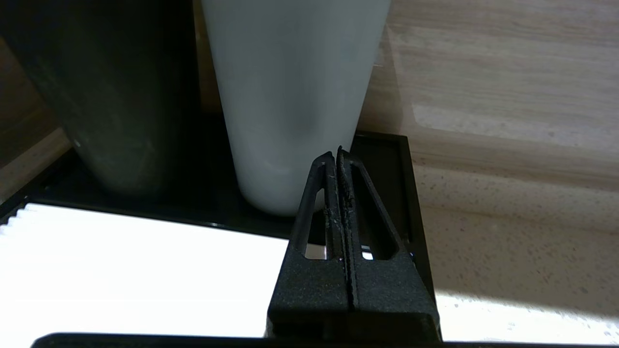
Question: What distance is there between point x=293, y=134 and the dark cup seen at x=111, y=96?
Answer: about 74 mm

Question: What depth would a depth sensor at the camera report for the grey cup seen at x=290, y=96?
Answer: about 119 mm

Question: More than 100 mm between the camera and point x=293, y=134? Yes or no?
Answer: yes

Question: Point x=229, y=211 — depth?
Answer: about 163 mm

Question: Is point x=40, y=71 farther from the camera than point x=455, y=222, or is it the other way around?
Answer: point x=455, y=222

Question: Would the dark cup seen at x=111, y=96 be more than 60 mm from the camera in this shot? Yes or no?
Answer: yes

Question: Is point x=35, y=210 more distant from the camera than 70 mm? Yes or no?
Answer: yes

